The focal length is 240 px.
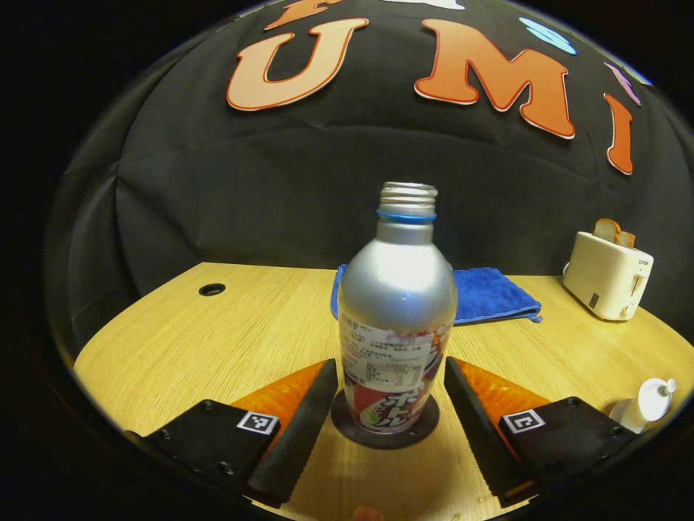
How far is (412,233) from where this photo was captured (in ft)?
0.279

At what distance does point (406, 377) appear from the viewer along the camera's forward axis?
0.294 feet

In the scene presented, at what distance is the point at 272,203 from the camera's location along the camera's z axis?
0.385 metres

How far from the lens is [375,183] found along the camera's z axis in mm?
348

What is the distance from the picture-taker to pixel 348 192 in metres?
0.362

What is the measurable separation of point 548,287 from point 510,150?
0.332 m

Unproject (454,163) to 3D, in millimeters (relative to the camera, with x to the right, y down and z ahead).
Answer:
(165, -179, 312)

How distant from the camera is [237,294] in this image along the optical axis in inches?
13.70

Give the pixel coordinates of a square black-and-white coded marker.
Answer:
(256, 422)

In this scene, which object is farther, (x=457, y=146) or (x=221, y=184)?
(x=221, y=184)

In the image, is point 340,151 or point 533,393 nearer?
point 533,393

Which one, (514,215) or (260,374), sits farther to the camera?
(514,215)

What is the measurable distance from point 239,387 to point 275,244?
11.91 inches

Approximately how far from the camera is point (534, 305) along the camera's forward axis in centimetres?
25.9

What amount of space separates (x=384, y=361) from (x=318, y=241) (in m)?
0.343

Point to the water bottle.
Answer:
(396,318)

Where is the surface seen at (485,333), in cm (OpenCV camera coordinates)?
(16.3, 10.2, 22.9)

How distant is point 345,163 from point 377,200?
0.281 feet

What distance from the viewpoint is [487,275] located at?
35.9 centimetres
